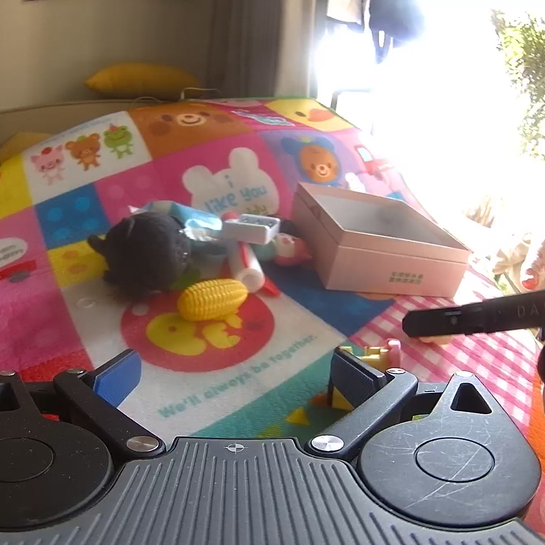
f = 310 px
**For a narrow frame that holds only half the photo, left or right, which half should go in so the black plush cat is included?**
Left

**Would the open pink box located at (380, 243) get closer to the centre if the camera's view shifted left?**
No

